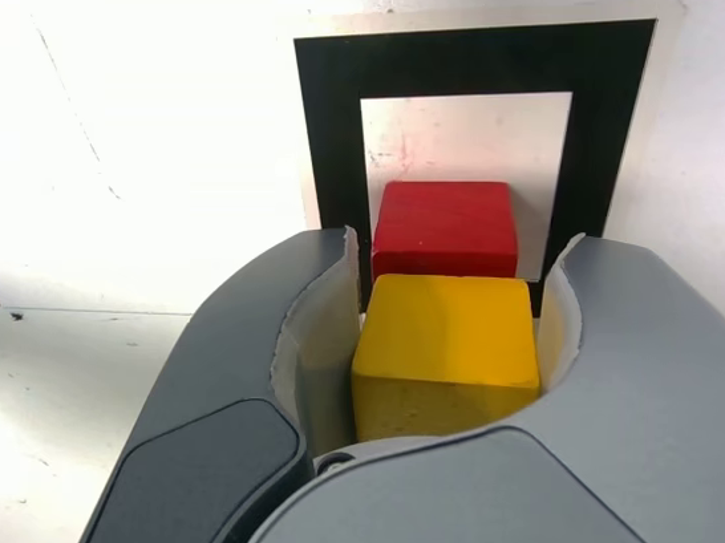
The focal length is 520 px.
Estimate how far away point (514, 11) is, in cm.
13.5
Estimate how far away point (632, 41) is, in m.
0.136
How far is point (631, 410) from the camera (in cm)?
6.3
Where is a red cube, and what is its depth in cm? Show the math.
Pixel: (446, 229)
Edge pixels: (376, 229), (515, 229)
Size in pixels = 515 - 376 = 139 px
Real size: about 4.0 cm
Distance = focal length * real size / size in pixels = 520 * 4.0 / 139 = 15.0 cm
